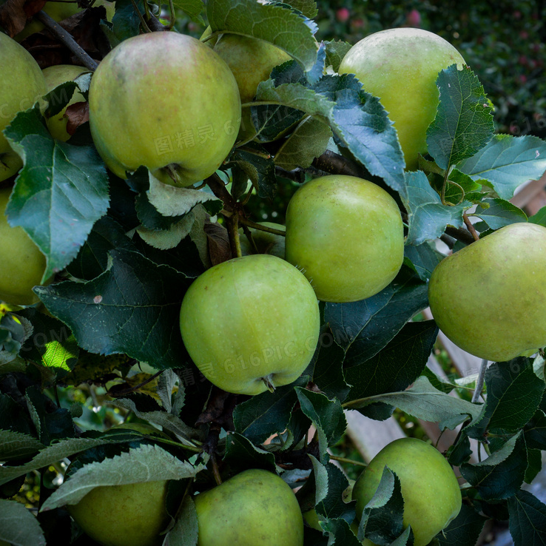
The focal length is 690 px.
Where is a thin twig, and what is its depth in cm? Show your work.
Location: (66, 40)
Endpoints: (38, 12), (95, 68)
Size in the image = √((95 - 38)² + (68 - 12)²) = 80 px
Real size ≈ 4.6 cm
Depth = focal length × real size / size in the image = 690 × 4.6 / 80 = 39.7 cm
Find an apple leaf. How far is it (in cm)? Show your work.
Location: (55, 190)
Endpoints: (35, 109), (69, 261)
Size in the image = √((69 - 35)² + (261 - 109)²) = 156 px
Real size ≈ 7.3 cm
Depth = focal length × real size / size in the image = 690 × 7.3 / 156 = 32.3 cm
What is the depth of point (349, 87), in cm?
36.8
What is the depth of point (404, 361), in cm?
47.1
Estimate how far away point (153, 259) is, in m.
0.39
